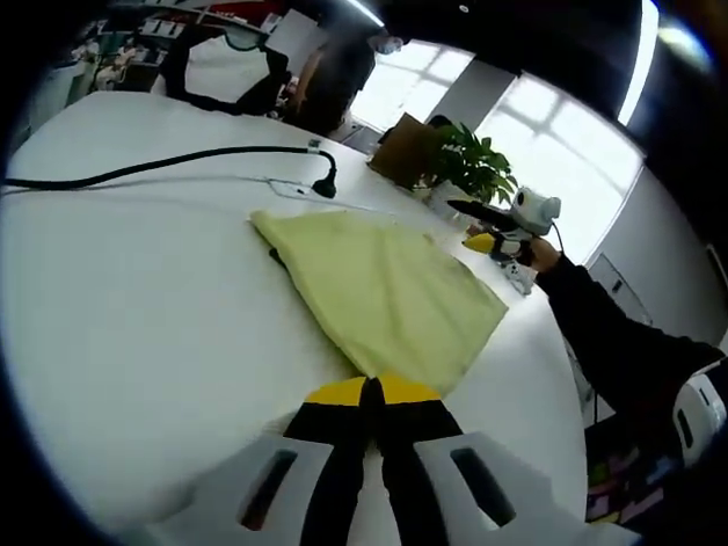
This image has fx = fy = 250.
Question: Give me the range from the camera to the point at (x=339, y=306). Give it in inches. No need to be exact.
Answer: The picture puts the point at (x=339, y=306) at a depth of 6 inches.

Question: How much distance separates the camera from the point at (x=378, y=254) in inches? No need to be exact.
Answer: In camera coordinates, the point at (x=378, y=254) has a depth of 10 inches.

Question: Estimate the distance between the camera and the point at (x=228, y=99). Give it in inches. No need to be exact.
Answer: Seen from the camera, the point at (x=228, y=99) lies at a depth of 22 inches.

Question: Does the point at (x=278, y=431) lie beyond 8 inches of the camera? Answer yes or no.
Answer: no

